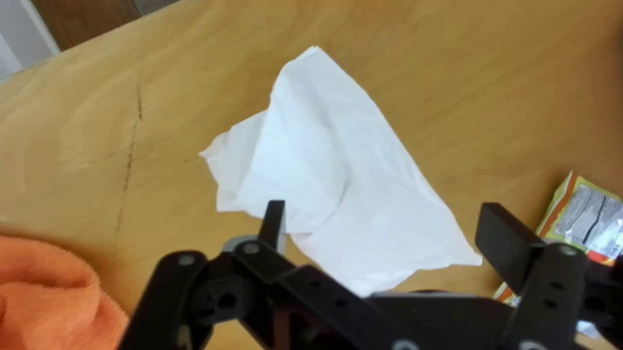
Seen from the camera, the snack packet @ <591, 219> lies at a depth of 27.2 centimetres.
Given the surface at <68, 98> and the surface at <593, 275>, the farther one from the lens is the surface at <68, 98>.
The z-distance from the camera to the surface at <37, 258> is 24.0 centimetres.
